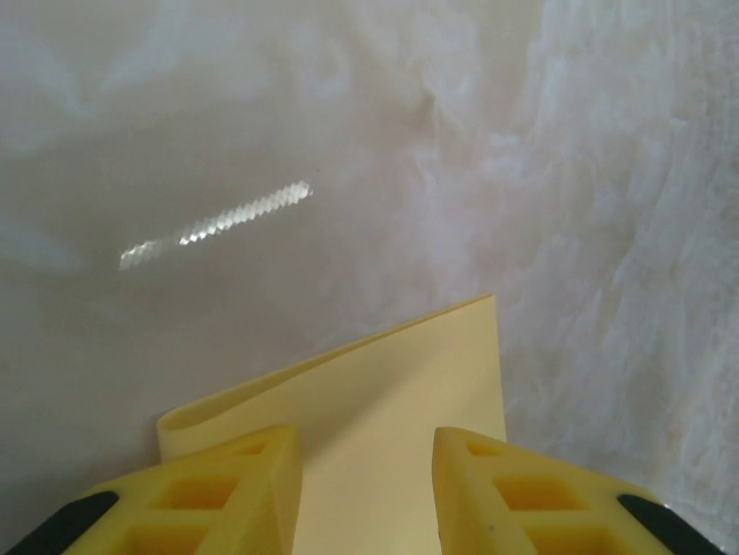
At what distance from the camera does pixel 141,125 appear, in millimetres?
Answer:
Depth: 73 mm.
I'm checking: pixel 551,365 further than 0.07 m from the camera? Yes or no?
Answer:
Yes.
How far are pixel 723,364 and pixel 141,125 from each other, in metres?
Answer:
roughly 0.320 m
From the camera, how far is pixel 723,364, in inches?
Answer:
It's 10.4 in away.
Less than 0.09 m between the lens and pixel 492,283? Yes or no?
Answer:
No.
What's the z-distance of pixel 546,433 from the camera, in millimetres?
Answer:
Approximately 153 mm.
